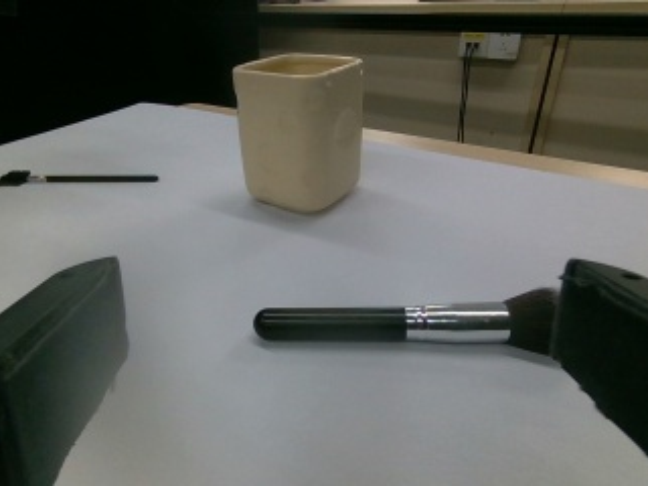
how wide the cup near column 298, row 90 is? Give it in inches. 3.8
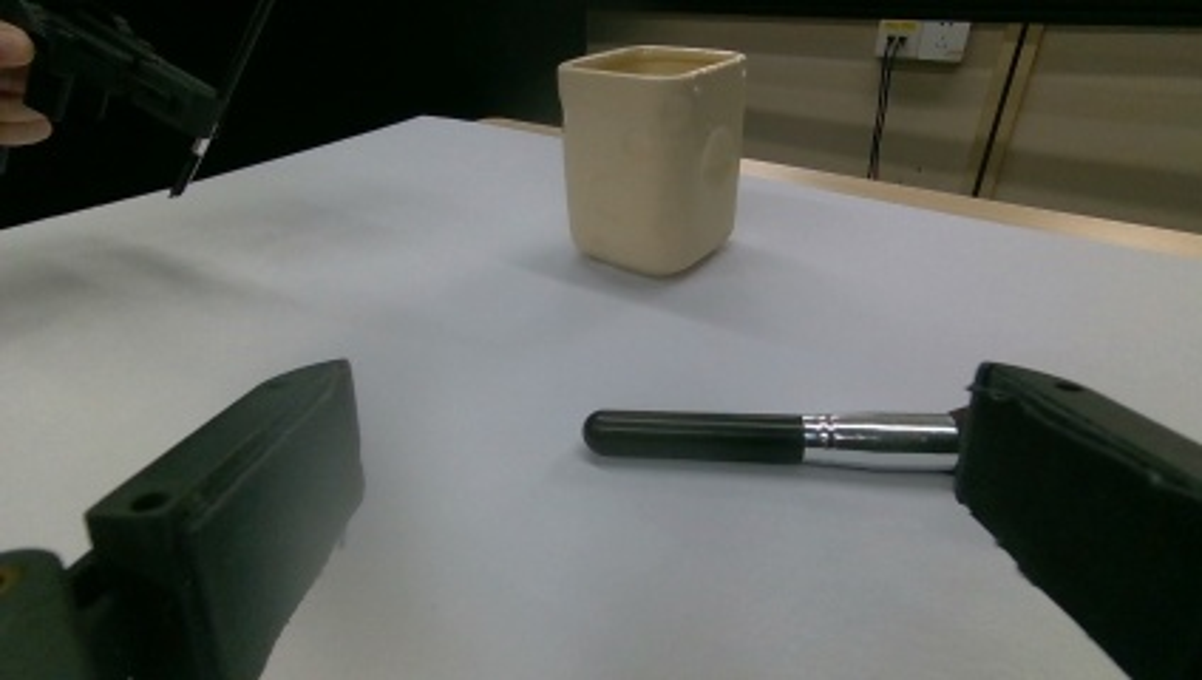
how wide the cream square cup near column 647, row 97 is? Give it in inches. 3.7
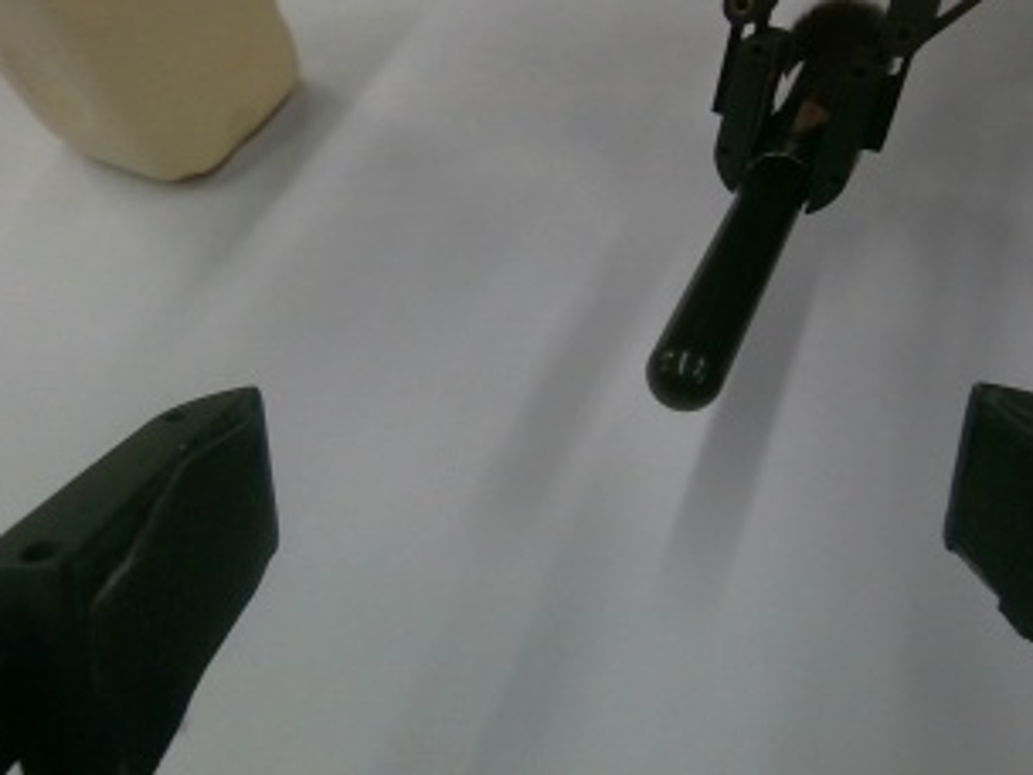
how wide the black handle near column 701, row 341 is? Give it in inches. 0.6
